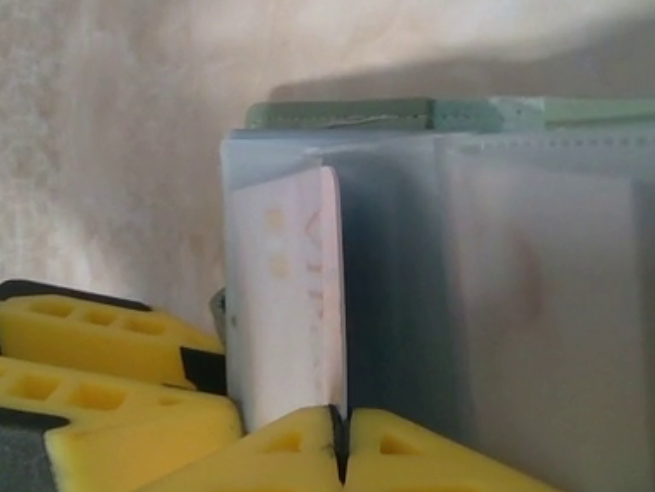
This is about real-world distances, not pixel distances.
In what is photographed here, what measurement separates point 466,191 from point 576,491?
0.141 feet

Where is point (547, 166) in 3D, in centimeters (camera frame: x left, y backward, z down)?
(-3.0, -9.0, -1.1)

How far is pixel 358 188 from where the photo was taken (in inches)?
4.54

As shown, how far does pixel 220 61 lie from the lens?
0.175 m

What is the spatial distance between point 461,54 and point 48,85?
10.03 inches

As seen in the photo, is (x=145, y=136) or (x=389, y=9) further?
(x=145, y=136)

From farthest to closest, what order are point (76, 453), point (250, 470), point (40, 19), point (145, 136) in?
point (40, 19) > point (145, 136) > point (76, 453) > point (250, 470)

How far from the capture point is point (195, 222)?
0.192m

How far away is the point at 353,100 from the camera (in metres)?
0.131

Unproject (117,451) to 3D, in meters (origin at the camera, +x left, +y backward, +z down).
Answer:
(0.037, -0.123, 0.036)

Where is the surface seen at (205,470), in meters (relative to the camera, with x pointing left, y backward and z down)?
(0.013, -0.076, 0.024)

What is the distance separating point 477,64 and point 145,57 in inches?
5.56

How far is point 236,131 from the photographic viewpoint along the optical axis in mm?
156

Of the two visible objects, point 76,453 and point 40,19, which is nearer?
point 76,453

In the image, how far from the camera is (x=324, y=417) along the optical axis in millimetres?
89

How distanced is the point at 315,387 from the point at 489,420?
0.086ft

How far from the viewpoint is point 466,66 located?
0.353 ft

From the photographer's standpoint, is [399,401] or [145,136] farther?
[145,136]

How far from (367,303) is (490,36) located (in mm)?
48

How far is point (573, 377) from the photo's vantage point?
0.090 m

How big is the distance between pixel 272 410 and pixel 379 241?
38mm

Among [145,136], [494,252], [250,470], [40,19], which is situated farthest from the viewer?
[40,19]

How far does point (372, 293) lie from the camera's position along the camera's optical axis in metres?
0.115
